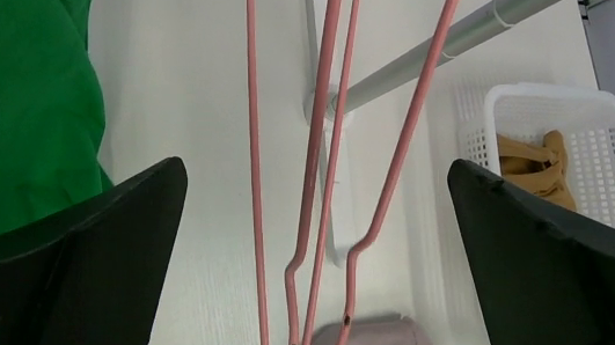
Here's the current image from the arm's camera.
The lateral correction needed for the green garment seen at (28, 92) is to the left.
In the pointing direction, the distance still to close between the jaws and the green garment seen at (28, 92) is 12.7 cm.
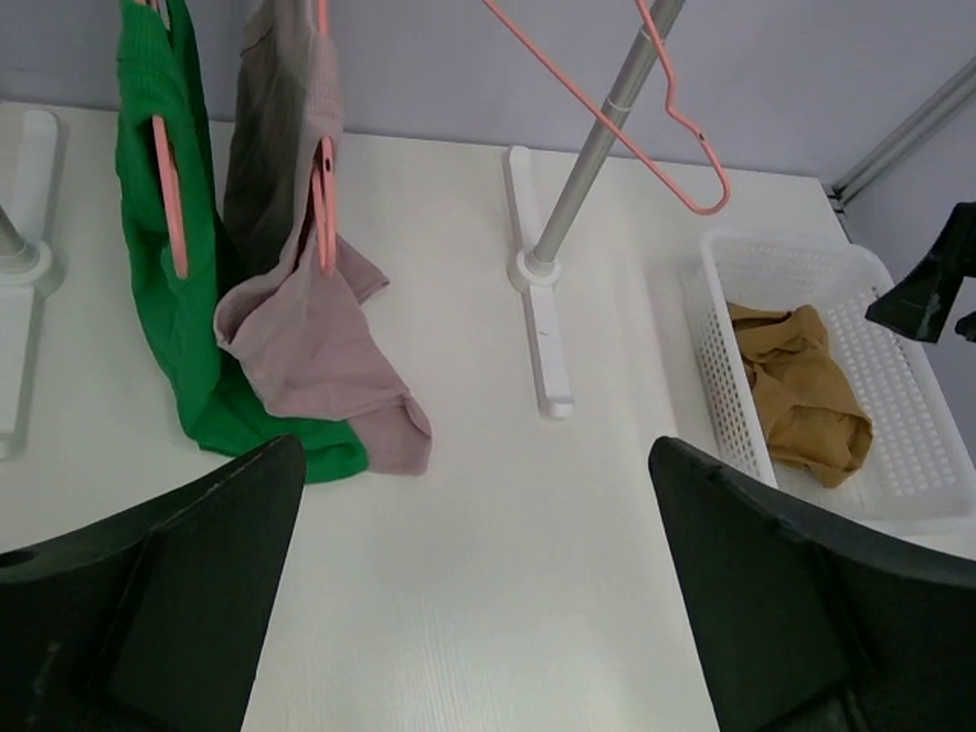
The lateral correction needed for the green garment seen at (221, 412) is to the left.
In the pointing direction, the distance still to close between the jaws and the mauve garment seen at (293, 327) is 22.8 cm.
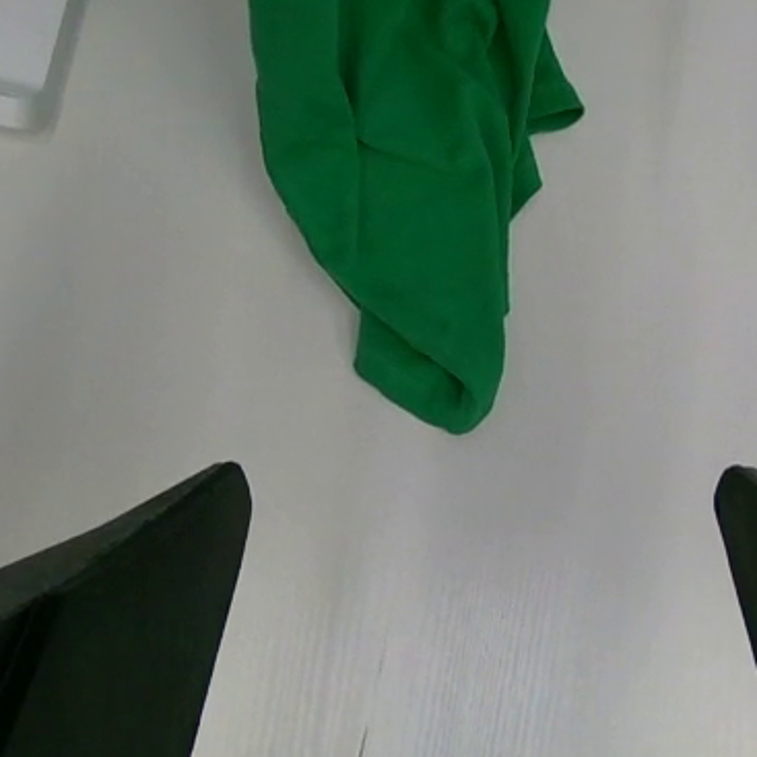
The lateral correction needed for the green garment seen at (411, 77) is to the left.
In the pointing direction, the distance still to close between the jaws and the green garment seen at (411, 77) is 29.1 cm.
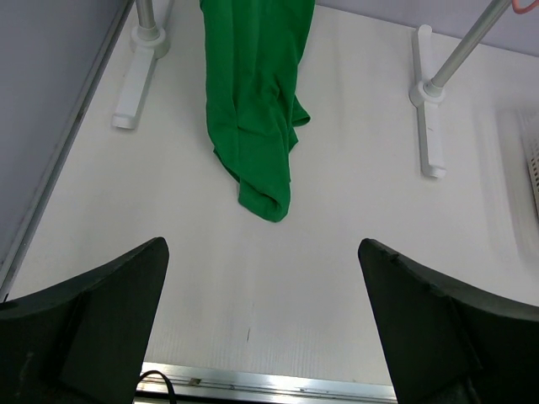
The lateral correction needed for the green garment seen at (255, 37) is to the left.
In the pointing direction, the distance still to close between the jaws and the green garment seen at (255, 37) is 34.6 cm.
